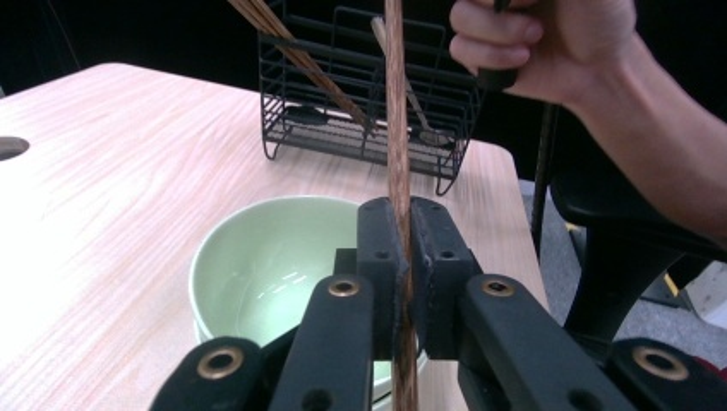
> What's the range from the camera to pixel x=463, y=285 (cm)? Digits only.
7.3
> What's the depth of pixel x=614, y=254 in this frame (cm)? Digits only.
40.5
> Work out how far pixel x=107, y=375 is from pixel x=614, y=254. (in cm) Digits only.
46.7
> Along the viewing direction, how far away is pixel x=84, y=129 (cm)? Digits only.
39.6
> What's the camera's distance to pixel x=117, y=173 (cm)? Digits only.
34.4
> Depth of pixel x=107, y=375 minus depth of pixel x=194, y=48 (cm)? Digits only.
-88.3
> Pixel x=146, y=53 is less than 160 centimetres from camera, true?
yep
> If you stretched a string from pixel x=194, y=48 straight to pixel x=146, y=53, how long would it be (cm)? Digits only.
19.2
